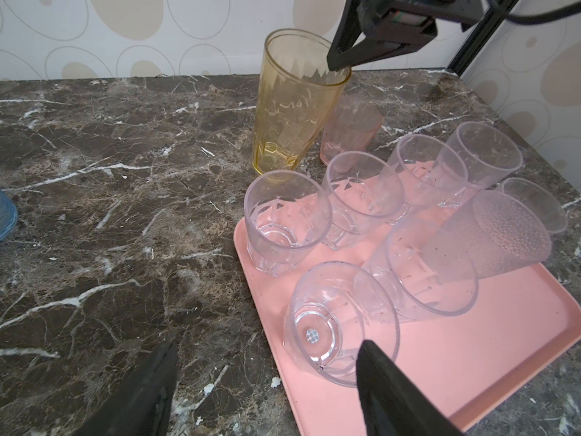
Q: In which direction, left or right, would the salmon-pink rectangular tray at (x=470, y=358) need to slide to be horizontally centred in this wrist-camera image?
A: Left.
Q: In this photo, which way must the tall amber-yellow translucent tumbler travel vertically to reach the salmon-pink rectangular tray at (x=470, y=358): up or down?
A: Down.
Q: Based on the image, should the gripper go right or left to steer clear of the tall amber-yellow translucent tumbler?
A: Left.
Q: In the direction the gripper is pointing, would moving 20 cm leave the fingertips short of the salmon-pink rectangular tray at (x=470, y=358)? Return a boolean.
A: False
